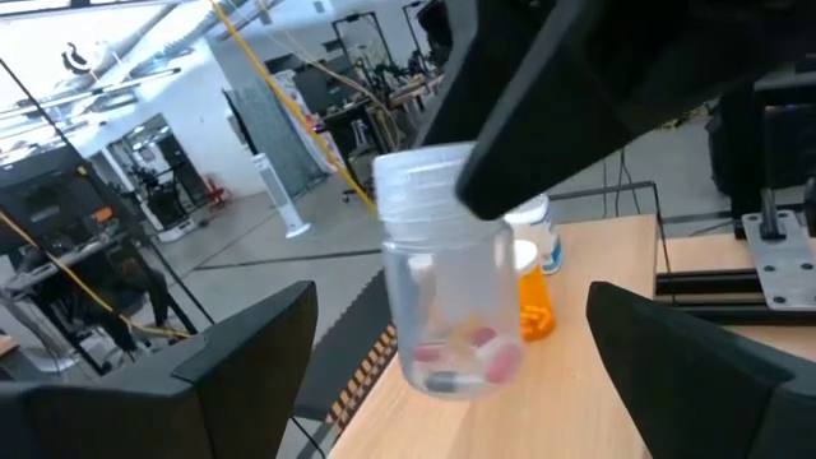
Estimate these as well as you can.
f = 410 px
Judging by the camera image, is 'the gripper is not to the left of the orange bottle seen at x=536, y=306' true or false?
False.

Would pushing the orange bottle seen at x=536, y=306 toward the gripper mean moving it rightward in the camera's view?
No.

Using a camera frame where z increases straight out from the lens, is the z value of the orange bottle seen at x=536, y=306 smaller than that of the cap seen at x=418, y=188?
No.

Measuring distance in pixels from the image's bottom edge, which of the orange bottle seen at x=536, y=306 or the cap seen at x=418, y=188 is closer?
The orange bottle.

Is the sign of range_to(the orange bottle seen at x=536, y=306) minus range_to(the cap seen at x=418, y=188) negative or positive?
Positive.

